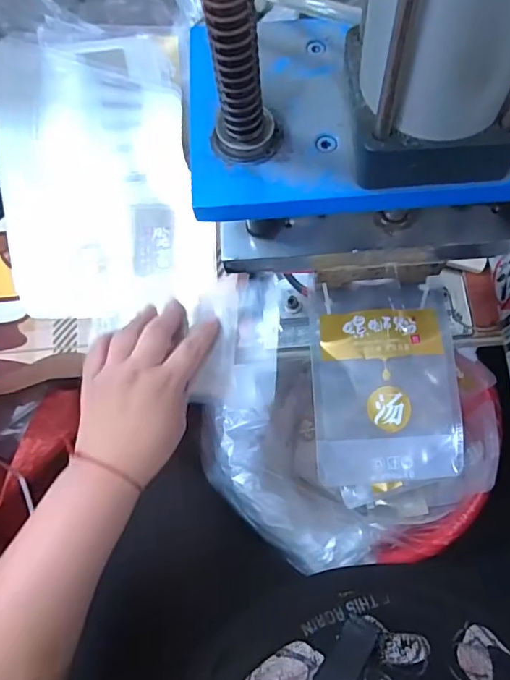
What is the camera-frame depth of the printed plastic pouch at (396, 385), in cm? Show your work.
Opposite edges: (385, 282), (385, 482)
Actual span across the line of sight ≈ 16.2 cm
Apparent span = 482 - 282 = 200 px
Focal length ≈ 480 px
Depth = focal length × actual span / apparent span = 480 × 16.2 / 200 = 38.9 cm
